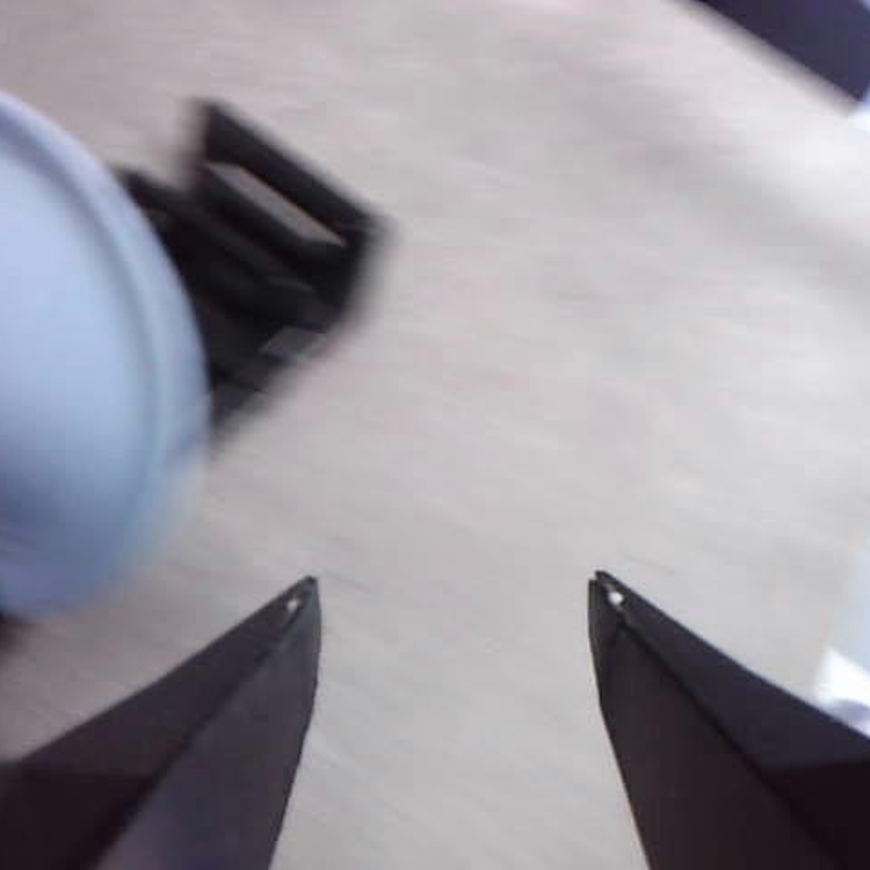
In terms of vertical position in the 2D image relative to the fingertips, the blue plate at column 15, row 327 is further up.
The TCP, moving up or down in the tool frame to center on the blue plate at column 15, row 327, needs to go 0.5 cm up.
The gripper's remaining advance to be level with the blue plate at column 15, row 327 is 17.4 cm.
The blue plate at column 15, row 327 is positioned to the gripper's left.
